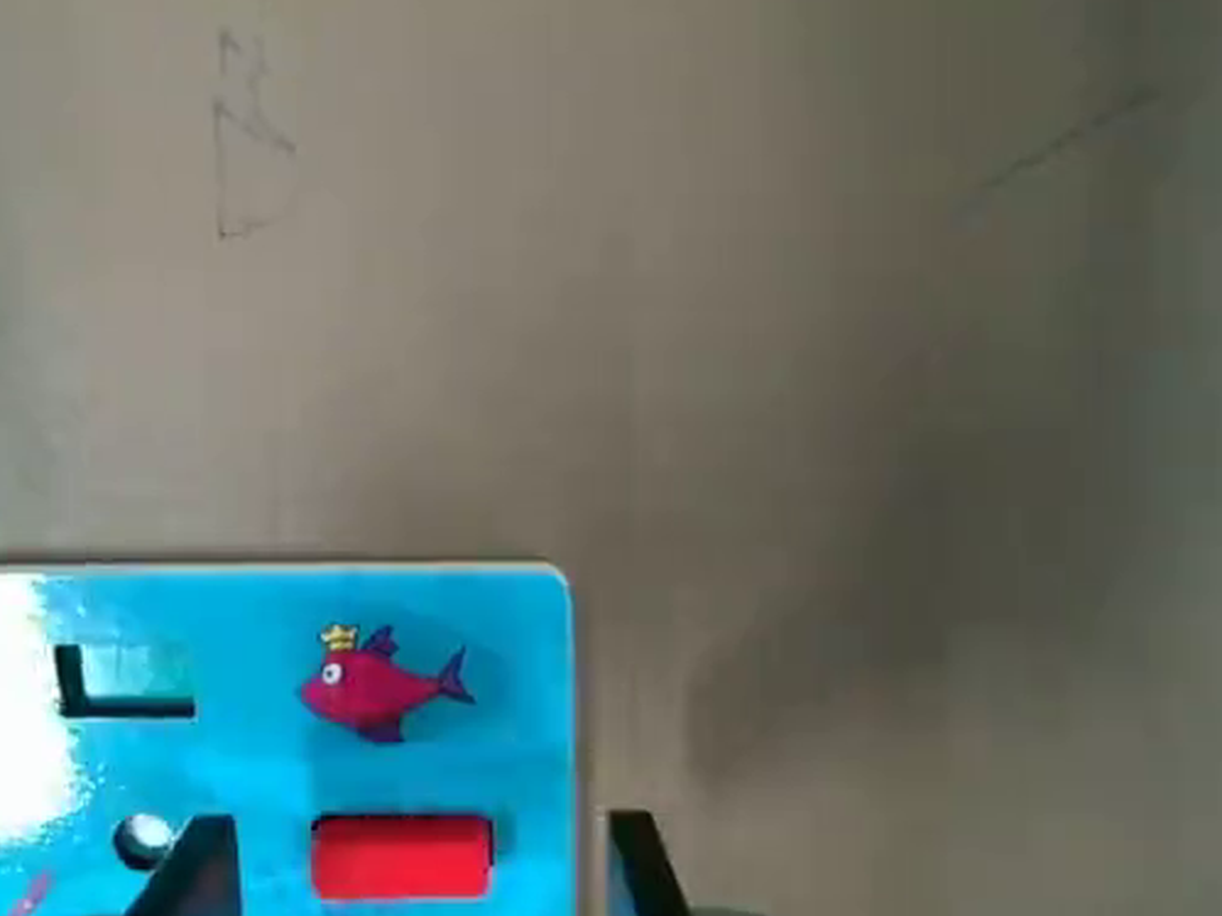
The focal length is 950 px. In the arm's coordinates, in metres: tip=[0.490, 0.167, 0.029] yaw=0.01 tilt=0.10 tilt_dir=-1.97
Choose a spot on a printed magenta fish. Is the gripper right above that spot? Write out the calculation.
Printed magenta fish: pixel (385, 677)
Spot straight below the gripper: (439, 784)
Gap right in the picture ≈ -0.009 m
Gap up in the picture ≈ 0.021 m
Picture right, in the arm's axes = (cos(yaw), sin(yaw)) = (cos(0.01), sin(0.01)) = (1.000, 0.010)
Picture up, in the arm's axes = (-sin(yaw), cos(yaw)) = (-0.010, 1.000)
Move = gap right × picture right + gap up × picture up = -0.009 × (1.000, 0.010) + 0.021 × (-0.010, 1.000) = (-0.009, 0.021) m
Target = tip + move = (0.490, 0.167) + (-0.009, 0.021) = (0.481, 0.188) m
Length of the move = √((-0.009)² + 0.021²) = 0.023 m
Lined up (within 0.02 m)? 0.023 ≥ 0.02, so no
